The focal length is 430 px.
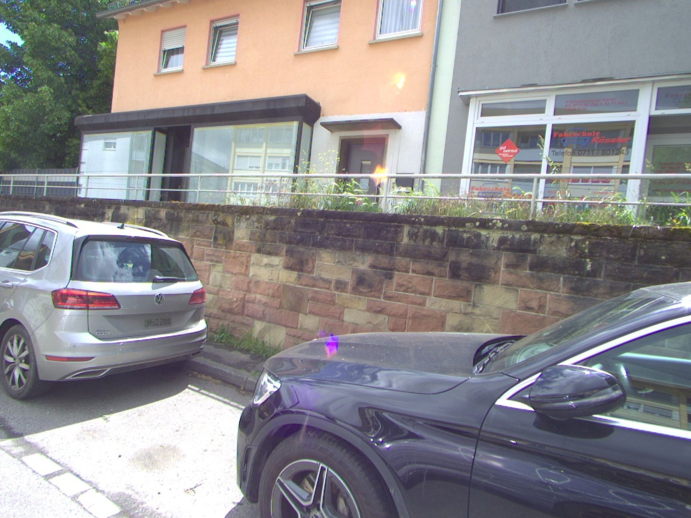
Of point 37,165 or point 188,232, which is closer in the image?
point 188,232

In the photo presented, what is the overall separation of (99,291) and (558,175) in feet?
14.4

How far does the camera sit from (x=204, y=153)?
37.4 feet

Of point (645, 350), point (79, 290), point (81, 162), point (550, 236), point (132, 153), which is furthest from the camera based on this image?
point (81, 162)

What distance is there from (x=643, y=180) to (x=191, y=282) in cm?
433

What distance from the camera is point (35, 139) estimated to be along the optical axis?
14.2 meters

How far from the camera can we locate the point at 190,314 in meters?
4.40

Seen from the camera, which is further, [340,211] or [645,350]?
[340,211]

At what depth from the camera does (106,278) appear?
12.2ft

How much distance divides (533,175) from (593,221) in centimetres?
67

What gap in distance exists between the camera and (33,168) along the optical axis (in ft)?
50.4

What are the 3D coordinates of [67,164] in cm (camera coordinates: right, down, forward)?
(-959, -313, 1462)

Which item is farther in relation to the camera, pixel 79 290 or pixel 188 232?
pixel 188 232

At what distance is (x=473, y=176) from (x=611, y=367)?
232 centimetres

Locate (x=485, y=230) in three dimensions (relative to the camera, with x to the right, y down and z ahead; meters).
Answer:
(1.38, -0.27, 4.23)

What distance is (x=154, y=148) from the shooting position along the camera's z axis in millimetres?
11939

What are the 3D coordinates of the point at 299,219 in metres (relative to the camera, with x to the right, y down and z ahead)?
(-0.58, -0.47, 5.35)

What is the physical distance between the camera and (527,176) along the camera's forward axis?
4.17 meters

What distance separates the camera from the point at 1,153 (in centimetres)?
1523

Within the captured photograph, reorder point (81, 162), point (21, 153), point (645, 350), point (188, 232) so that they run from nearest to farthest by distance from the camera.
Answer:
point (645, 350) → point (188, 232) → point (81, 162) → point (21, 153)

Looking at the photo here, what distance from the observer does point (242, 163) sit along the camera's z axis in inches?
435

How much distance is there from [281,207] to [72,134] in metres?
14.7

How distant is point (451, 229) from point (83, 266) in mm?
3409
